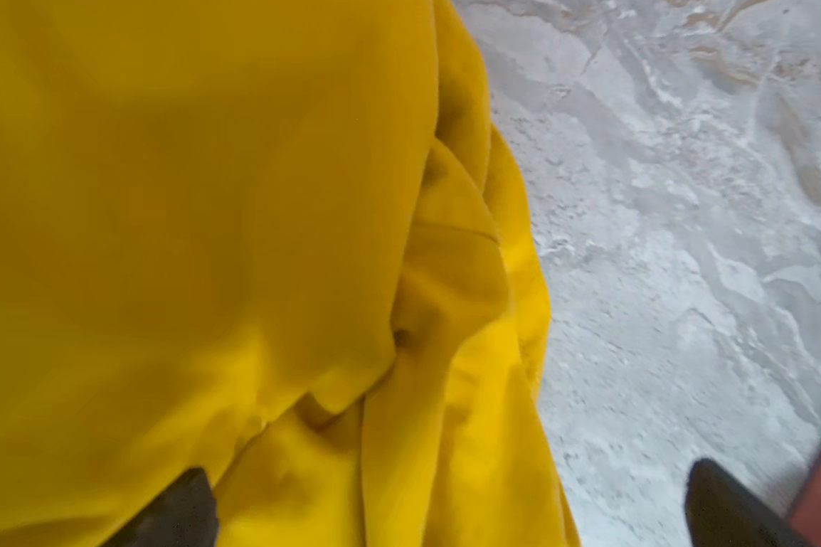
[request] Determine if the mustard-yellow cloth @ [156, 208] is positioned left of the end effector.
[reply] Yes
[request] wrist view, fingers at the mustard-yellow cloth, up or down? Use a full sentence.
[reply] Per the wrist feed, pointing the jaws at the mustard-yellow cloth needs a move up.
